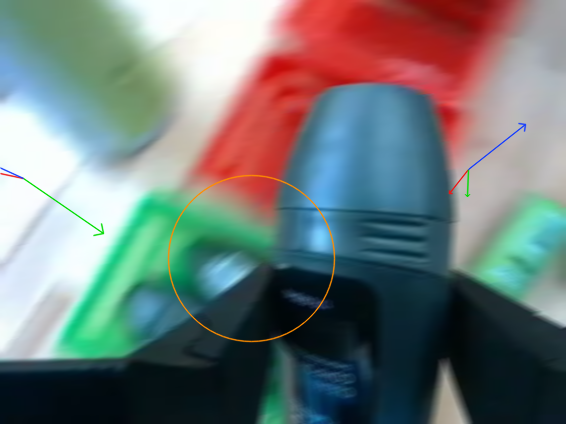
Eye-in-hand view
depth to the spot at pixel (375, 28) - 342 mm
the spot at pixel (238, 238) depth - 247 mm
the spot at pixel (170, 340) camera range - 66 mm
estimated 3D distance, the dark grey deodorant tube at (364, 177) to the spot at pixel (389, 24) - 318 mm
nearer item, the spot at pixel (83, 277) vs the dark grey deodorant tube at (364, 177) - The dark grey deodorant tube at (364, 177)
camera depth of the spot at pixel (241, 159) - 292 mm
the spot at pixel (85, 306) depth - 241 mm
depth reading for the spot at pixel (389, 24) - 341 mm
